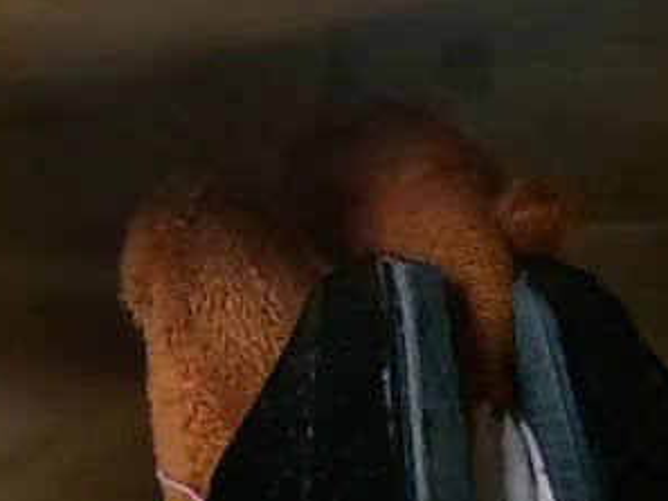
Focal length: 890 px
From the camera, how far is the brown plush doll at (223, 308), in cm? about 9.8 centimeters
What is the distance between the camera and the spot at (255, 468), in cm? about 6.8 centimeters
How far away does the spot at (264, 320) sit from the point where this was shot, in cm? about 9.7 centimeters
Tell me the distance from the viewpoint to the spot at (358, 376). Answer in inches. about 2.9 inches
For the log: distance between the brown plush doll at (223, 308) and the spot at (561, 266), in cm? about 3.6 centimeters
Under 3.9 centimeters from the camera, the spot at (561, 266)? no
